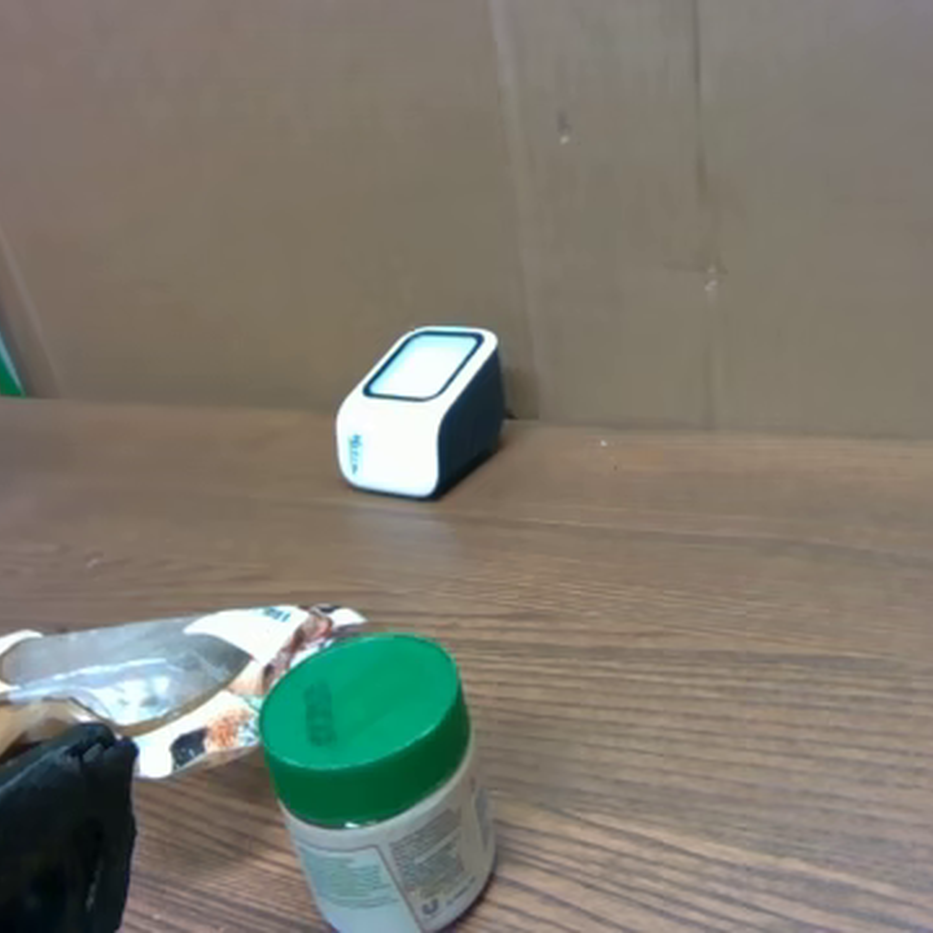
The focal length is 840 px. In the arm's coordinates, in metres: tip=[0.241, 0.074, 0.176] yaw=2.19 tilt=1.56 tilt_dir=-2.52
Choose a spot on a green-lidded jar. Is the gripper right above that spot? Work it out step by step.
Green-lidded jar: pixel (364, 721)
Spot straight below the gripper: below the picture
Error right in the picture ~ -0.077 m
Error up in the picture ~ 0.131 m
Picture right, in the arm's axes = (cos(yaw), sin(yaw)) = (cos(2.19), sin(2.19)) = (-0.580, 0.814)
Picture up, in the arm's axes = (-sin(yaw), cos(yaw)) = (-0.814, -0.580)
Move = error right * picture right + error up * picture up = -0.077 * (-0.580, 0.814) + 0.131 * (-0.814, -0.580) = (-0.062, -0.139) m
Goal = tip + move = (0.241, 0.074) + (-0.062, -0.139) = (0.179, -0.065) m
Distance to move = sqrt((-0.062)**2 + (-0.139)**2) = 0.152 m
Lined up (within 0.02 m)? 0.152 >= 0.02, so no
